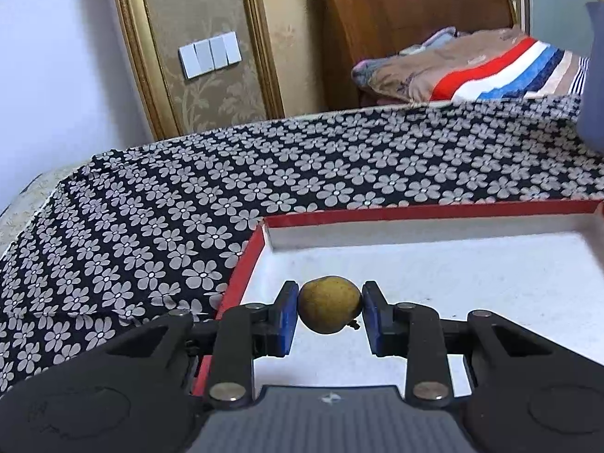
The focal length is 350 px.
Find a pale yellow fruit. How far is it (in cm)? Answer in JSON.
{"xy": [329, 302], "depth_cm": 13.6}
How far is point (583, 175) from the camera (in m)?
0.349
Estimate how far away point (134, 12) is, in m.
0.646
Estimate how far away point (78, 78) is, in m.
0.685
